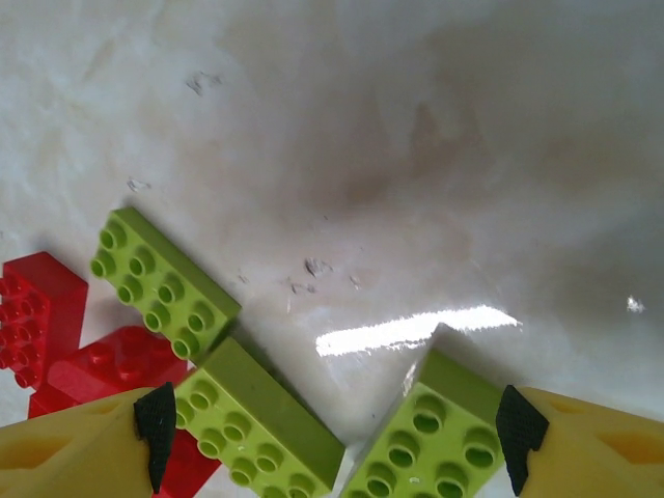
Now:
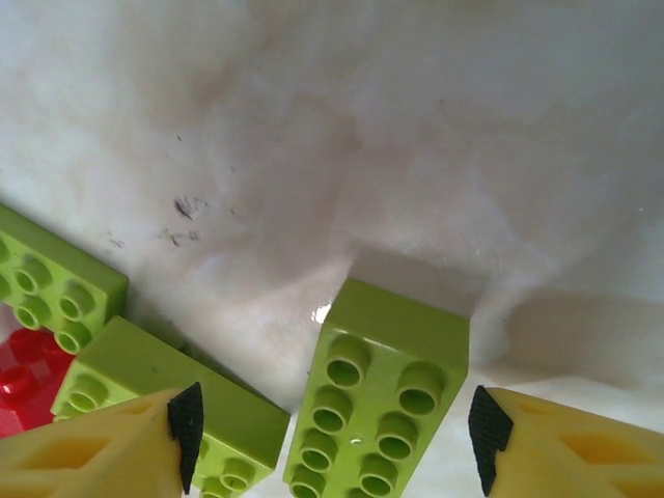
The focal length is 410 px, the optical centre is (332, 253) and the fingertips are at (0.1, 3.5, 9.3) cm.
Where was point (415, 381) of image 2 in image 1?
[480, 441]
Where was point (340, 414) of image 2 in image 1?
[413, 455]
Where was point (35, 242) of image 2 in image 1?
[177, 264]
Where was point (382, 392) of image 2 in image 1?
[447, 445]
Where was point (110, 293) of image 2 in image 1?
[229, 317]
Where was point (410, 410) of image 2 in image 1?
[472, 462]
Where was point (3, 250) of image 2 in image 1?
[152, 265]
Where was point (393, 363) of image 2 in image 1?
[464, 424]
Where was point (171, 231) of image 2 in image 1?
[293, 281]
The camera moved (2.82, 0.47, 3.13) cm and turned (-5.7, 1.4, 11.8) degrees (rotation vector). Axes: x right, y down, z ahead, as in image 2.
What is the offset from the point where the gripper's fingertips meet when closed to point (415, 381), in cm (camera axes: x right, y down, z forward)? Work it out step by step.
Same point in image 1: (480, 441)
Lens distortion: small
Without the rotation = (480, 441) rotated by (5.7, -1.4, -11.8) degrees = (493, 361)
Disparity in x = 493 - 415 = 78 px
Pixels from centre = 493 - 332 = 161 px
Depth = (focal length * move right - pixels from centre * move ahead) / disparity = (410 * 2.82 - 161 * 3.13) / 78 = (1156.2 - 503.93) / 78 = 652.27 / 78 = 8.4 cm
Right of the camera = (x - centre x) * depth / focal length = (415 - 332) * 8.4 / 410 = 1.7 cm
Down from the camera = (y - centre y) * depth / focal length = (381 - 253) * 8.4 / 410 = 2.6 cm
Offset = (right, down, depth) - fingertips = (1.7, 2.6, 8.4) - (0.1, 3.5, 9.3) = (1.6, -0.9, -0.9) cm
Between the fingers? maybe
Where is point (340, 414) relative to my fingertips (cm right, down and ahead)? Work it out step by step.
Same point in image 1: (413, 455)
Lens distortion: small
Without the rotation = (413, 455) rotated by (5.7, -1.4, -11.8) degrees = (433, 387)
Disparity in x = 433 - 340 = 93 px
Pixels from centre = 433 - 332 = 101 px
Depth = (focal length * move right - pixels from centre * move ahead) / disparity = (410 * 2.82 - 101 * 3.13) / 93 = (1156.2 - 316.13) / 93 = 840.07 / 93 = 9.0 cm
Right of the camera = (x - centre x) * depth / focal length = (340 - 332) * 9.0 / 410 = 0.2 cm
Down from the camera = (y - centre y) * depth / focal length = (414 - 253) * 9.0 / 410 = 3.5 cm
Offset = (right, down, depth) - fingertips = (0.2, 3.5, 9.0) - (0.1, 3.5, 9.3) = (0.1, 0.0, -0.3) cm
Between the fingers? yes
